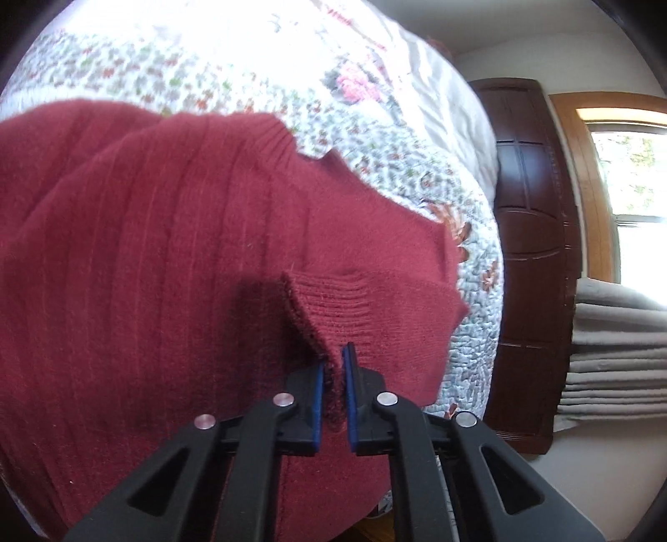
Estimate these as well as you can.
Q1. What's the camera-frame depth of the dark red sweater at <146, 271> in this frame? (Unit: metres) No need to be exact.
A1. 0.09 m from the camera.

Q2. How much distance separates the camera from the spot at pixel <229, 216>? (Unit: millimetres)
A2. Roughly 120 mm.

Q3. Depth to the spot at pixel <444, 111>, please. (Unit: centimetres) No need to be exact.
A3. Maybe 63 cm.

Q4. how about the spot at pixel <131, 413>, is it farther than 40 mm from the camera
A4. yes

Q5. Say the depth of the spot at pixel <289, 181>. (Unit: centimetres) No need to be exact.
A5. The depth is 17 cm.

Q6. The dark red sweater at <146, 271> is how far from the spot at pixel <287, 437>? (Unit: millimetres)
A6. Estimated: 86 mm.

